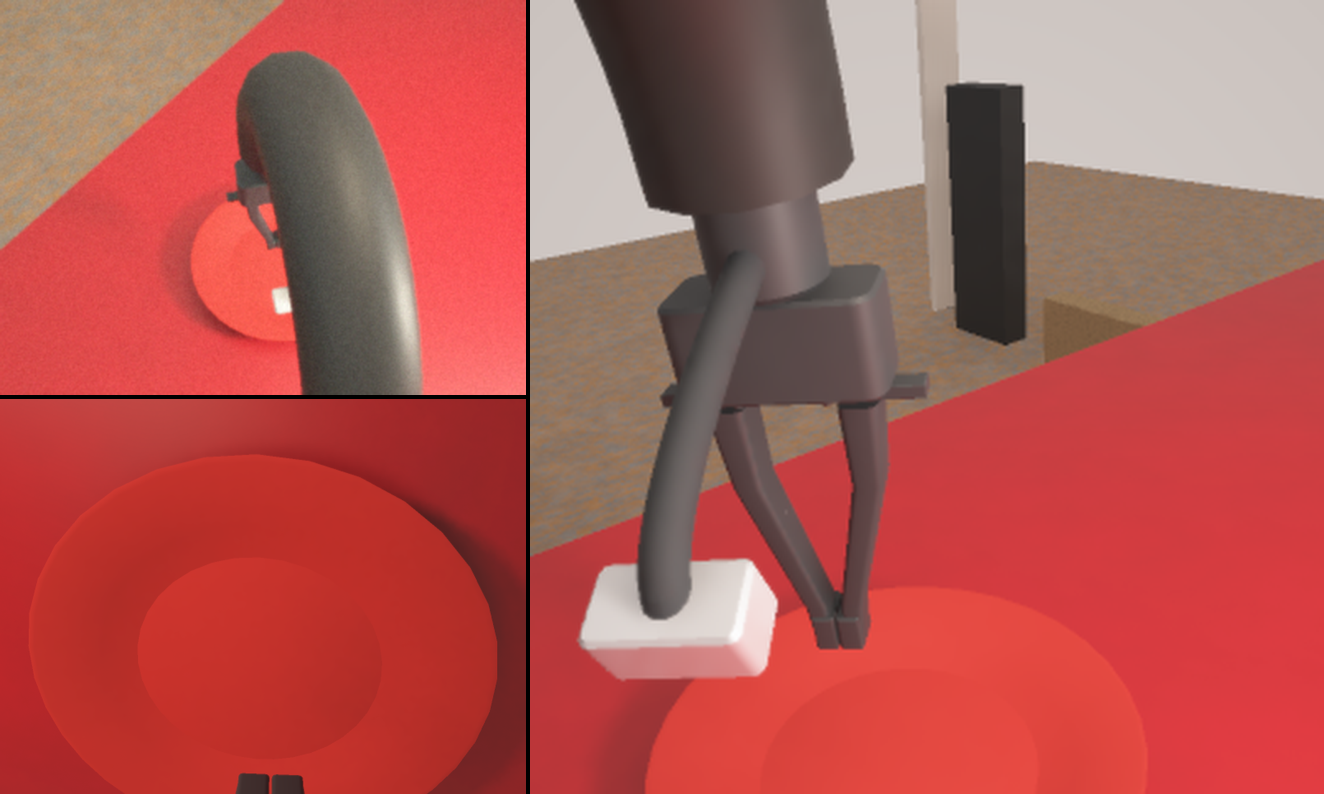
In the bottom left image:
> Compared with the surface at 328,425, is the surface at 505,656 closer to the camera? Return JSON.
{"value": false}
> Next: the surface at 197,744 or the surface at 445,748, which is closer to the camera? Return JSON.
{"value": "surface at 445,748"}
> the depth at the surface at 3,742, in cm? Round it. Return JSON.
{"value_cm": 29}
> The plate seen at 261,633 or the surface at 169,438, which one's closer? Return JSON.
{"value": "surface at 169,438"}
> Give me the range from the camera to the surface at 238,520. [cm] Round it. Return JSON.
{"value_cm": 19}
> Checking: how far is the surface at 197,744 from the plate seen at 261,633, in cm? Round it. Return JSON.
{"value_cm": 10}
